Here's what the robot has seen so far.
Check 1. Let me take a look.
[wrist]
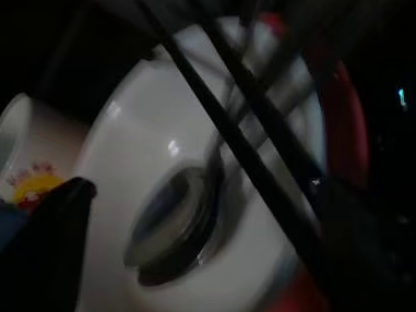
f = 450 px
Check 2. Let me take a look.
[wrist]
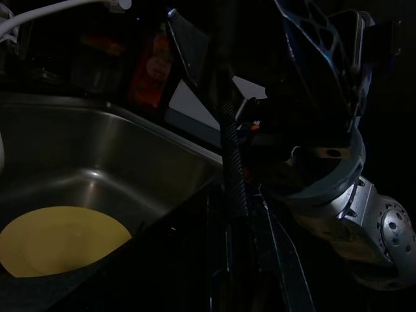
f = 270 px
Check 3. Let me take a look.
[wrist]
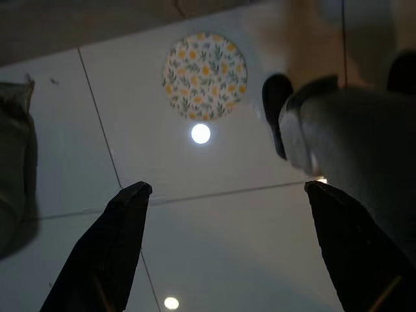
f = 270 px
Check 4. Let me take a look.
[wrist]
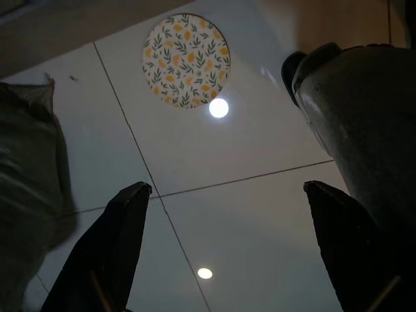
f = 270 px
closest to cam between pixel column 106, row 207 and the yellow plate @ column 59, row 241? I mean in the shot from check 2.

yellow plate @ column 59, row 241

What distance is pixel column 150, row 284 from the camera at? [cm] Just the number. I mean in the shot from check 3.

79.0

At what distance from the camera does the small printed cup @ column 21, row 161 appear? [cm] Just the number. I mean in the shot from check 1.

30.1

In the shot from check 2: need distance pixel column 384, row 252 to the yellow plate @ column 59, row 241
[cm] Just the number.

45.7

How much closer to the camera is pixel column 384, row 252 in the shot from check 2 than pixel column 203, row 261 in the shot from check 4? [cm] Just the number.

59.4

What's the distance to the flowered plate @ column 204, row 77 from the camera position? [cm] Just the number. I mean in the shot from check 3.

61.4

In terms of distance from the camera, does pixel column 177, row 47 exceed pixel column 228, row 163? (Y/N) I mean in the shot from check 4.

N

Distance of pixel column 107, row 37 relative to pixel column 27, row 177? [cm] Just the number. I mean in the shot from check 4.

37.3

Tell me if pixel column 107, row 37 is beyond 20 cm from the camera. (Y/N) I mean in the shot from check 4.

Y

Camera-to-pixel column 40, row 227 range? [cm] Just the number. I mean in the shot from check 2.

44.2

